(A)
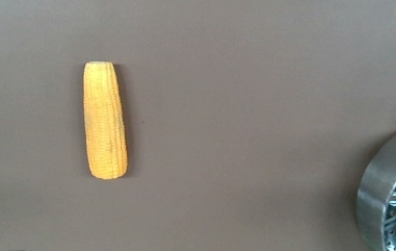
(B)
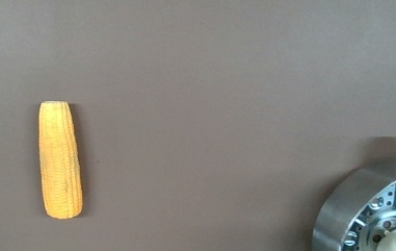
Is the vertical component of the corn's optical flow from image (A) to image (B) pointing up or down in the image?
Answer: Down
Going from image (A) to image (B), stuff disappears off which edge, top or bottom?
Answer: Bottom
